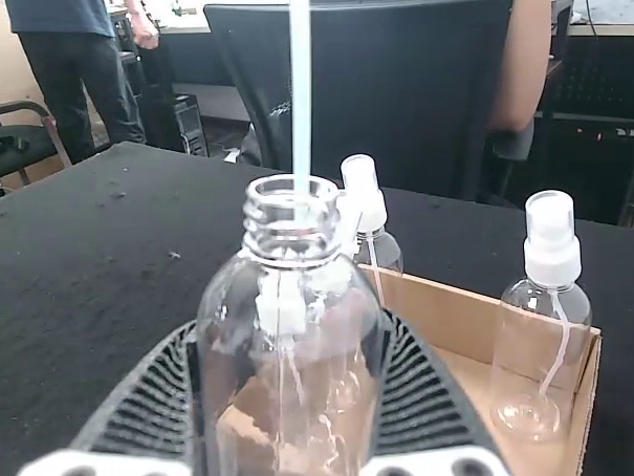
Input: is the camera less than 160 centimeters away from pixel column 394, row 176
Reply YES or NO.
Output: YES
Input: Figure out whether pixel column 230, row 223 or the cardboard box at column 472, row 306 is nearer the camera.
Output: cardboard box at column 472, row 306
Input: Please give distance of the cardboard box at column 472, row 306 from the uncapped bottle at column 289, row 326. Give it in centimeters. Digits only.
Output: 22.9
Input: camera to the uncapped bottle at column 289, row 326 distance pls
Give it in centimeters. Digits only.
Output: 10.2
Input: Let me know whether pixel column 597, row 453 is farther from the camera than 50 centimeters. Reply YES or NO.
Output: NO
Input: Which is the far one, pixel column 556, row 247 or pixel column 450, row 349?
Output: pixel column 450, row 349
